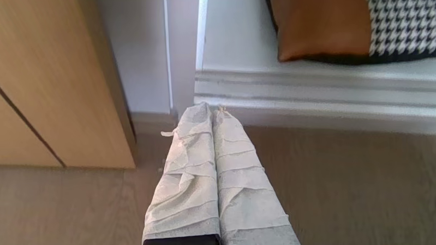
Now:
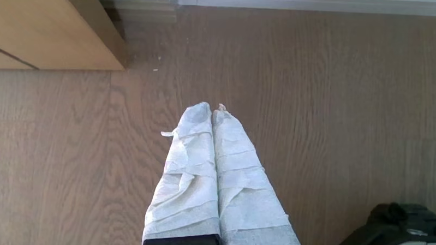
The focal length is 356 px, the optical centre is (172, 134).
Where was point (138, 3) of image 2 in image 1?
[149, 118]
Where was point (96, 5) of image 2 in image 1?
[122, 107]
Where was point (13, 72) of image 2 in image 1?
[44, 170]
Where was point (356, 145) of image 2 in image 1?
[331, 232]
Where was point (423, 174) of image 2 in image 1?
out of view
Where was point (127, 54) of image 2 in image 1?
[138, 157]
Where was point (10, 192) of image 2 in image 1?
out of view
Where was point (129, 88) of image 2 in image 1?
[137, 183]
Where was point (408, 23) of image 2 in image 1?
[357, 136]
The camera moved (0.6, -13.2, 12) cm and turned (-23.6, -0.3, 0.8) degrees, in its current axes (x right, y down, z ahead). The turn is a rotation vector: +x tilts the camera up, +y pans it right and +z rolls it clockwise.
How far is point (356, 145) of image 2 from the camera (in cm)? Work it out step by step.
Same point in image 1: (331, 232)
Lens distortion: small
Without the rotation = (331, 232) rotated by (23.6, 0.3, -0.8) degrees = (330, 81)
Disparity in y = 81 - 145 = -64 px
Pixels from centre = 81 - 134 = -53 px
Depth = (focal length · move down - pixels from centre · move ahead) / disparity = (356 · (-13.2) - (-53) · 12) / (-64) = (-4699.2 - (-636)) / (-64) = -4063.2 / (-64) = 63.5 cm
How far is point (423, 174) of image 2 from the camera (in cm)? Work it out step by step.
Same point in image 1: out of view, so can't triangulate
Depth ≈ 63.8 cm
